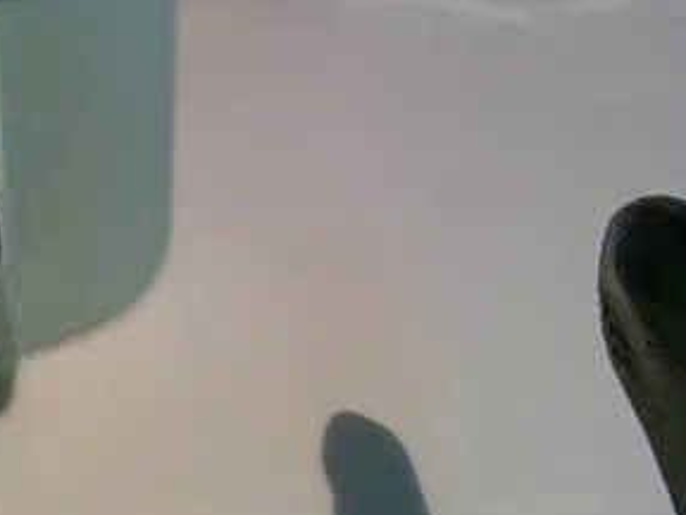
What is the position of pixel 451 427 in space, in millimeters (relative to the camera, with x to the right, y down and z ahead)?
(20, 31, 187)

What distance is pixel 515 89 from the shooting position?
0.976 ft

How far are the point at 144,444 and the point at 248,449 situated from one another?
0.061ft

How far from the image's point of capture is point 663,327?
0.095m

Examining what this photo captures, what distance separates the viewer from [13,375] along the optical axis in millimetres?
182

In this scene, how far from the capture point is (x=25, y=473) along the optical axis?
0.165 m

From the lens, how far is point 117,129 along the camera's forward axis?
0.582 ft

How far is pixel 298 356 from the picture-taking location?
0.645 ft

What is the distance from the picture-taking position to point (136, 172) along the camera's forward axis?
0.190 meters

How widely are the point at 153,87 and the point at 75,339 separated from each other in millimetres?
53

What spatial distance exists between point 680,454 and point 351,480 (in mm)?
88

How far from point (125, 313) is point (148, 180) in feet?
0.093

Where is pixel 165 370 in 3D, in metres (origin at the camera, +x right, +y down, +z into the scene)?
(-0.035, 0.022, 0.189)

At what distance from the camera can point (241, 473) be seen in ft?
0.566

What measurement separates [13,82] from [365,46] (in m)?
0.177

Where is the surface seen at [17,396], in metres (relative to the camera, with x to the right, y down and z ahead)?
(-0.060, 0.026, 0.178)

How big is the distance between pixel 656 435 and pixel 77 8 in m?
0.107

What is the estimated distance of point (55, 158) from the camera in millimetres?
165
